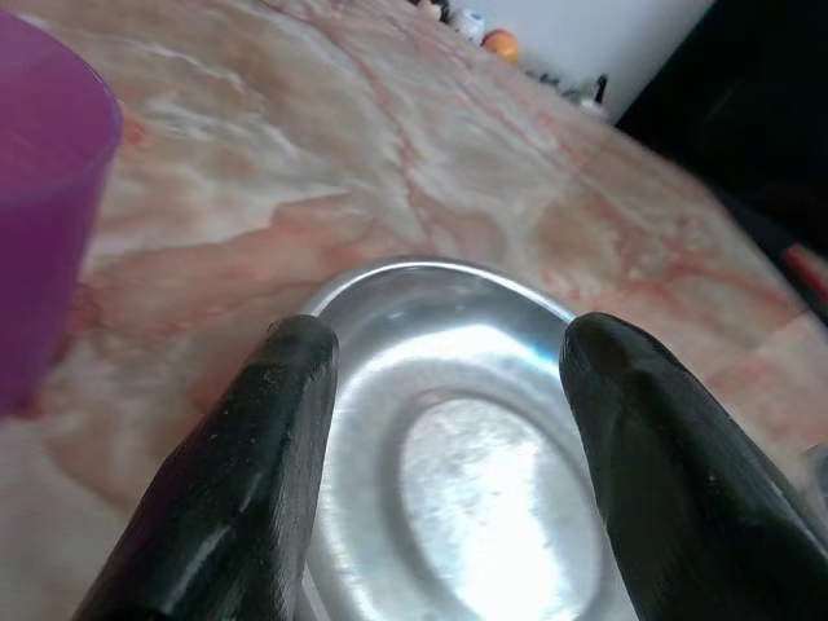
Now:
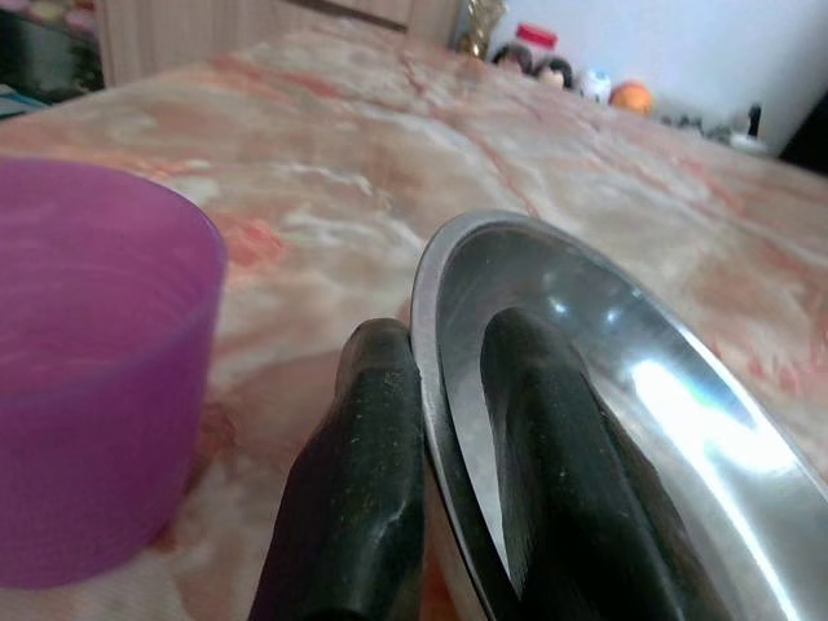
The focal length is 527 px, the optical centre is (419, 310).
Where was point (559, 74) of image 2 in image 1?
[437, 7]
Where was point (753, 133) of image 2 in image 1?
[599, 100]
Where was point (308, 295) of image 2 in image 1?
[177, 187]
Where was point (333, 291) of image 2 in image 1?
[204, 187]
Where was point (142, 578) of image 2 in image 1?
[7, 443]
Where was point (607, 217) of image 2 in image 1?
[470, 154]
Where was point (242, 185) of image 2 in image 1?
[95, 58]
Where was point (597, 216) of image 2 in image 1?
[461, 151]
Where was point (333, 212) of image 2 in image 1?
[202, 106]
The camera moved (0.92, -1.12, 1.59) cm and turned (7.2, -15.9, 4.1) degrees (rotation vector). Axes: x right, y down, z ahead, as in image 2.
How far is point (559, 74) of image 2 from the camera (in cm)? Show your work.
Same point in image 1: (437, 7)
Lens distortion: small
Corrected for the turn = (437, 7) rotated by (-7.2, 15.9, -4.1) degrees = (563, 74)
Shift in x = 563 - 559 = 4 px, too small to triangulate
Depth ≈ 126.8 cm
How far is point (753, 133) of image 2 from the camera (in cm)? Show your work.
Same point in image 1: (599, 100)
Lens distortion: small
Corrected for the turn = (599, 100) rotated by (-7.2, 15.9, -4.1) degrees = (755, 131)
Shift in x = 755 - 753 = 2 px, too small to triangulate
Depth ≈ 129.4 cm
